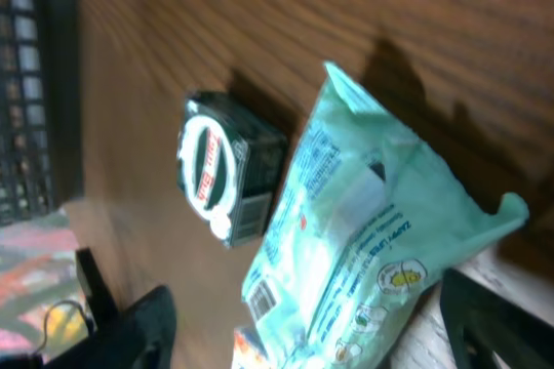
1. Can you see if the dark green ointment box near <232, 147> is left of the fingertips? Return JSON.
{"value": true}
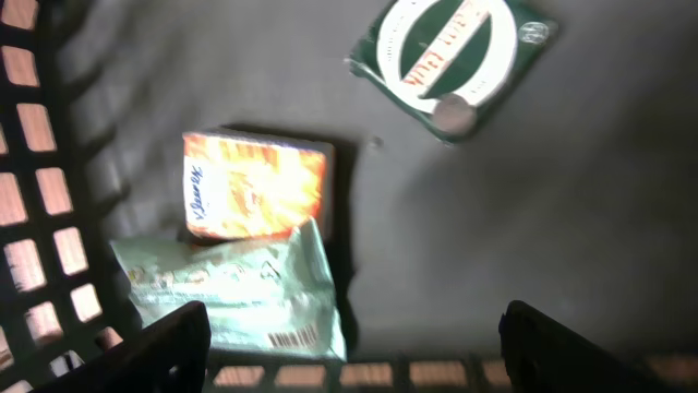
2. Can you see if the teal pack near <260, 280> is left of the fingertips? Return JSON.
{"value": true}
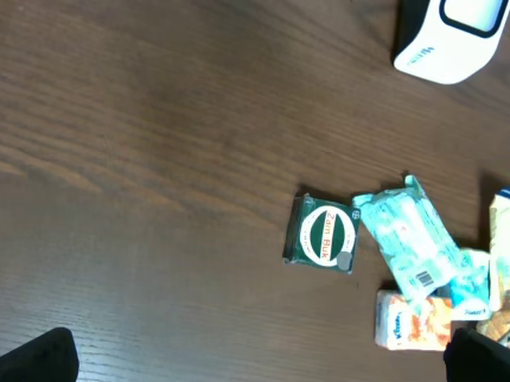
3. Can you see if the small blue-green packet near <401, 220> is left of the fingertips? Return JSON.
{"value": false}
